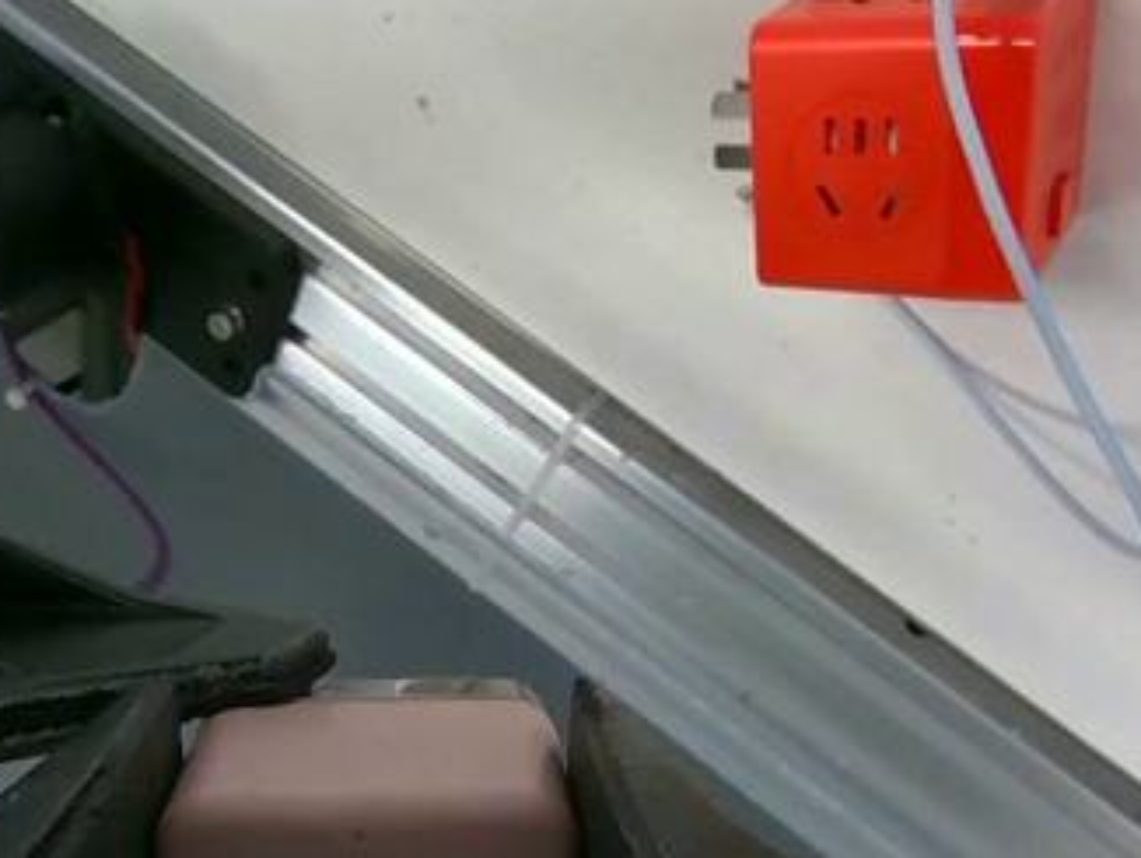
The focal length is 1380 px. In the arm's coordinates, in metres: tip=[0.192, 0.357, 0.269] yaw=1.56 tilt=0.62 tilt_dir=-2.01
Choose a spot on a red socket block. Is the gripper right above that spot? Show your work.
Red socket block: at (866, 201)
Where the gripper would land: (423, 665)
Error right in the image ≈ -0.011 m (as if seen from straight overhead; perspective puts the point's pixel right of the landing spot)
Error up in the image ≈ -0.011 m (as if seen from straight overhead; perspective puts the point's pixel above the landing spot)
Image right, in the arm's axes = (cos(yaw), sin(yaw)) = (cos(1.56), sin(1.56)) = (0.011, 1.000)
Image up, in the arm's axes = (-sin(yaw), cos(yaw)) = (-1.000, 0.011)
Move = error right × image right + error up × image up = -0.011 × (0.011, 1.000) + (-0.011) × (-1.000, 0.011) = (0.011, -0.011) m
Target = tip + move = (0.192, 0.357) + (0.011, -0.011) = (0.203, 0.346) m
Distance to move = √(0.011² + (-0.011)²) = 0.016 m
Lined up (within 0.02 m)? 0.016 < 0.02, so yes
